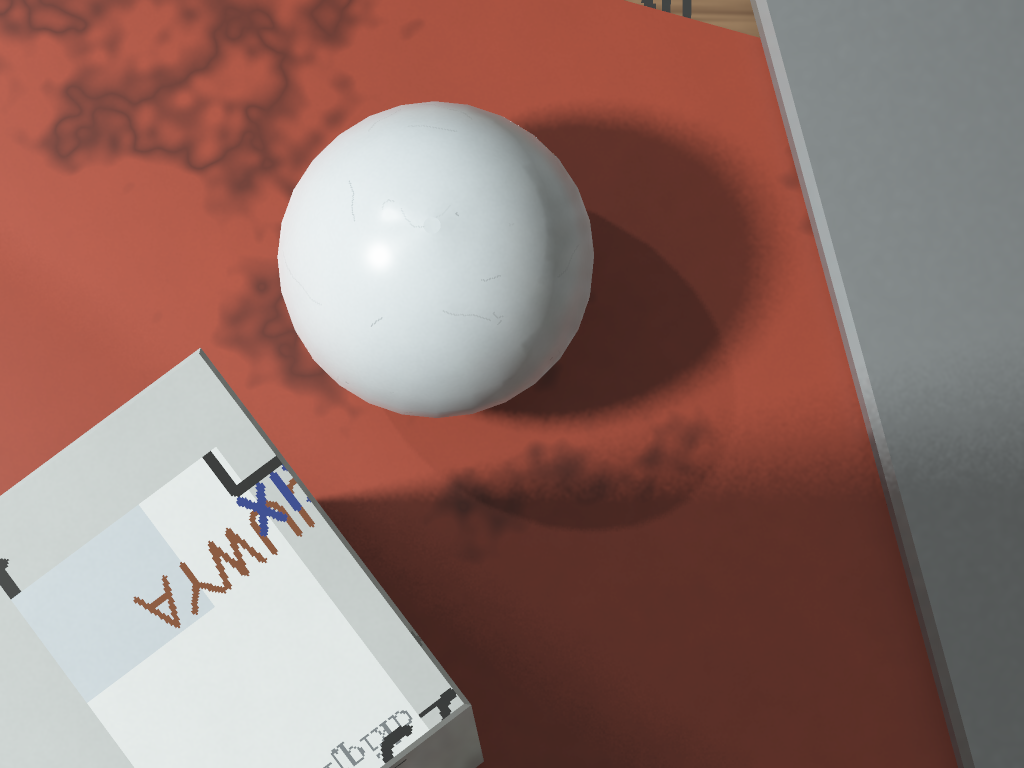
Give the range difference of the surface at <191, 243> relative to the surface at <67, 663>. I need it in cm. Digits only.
20.8

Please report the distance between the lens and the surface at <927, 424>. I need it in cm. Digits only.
67.0

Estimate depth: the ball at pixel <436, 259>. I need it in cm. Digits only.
62.1

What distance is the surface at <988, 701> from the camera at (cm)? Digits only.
66.0

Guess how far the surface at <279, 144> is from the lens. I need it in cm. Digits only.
69.3

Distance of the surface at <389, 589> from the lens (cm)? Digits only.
67.6

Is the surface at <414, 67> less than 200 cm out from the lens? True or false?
true

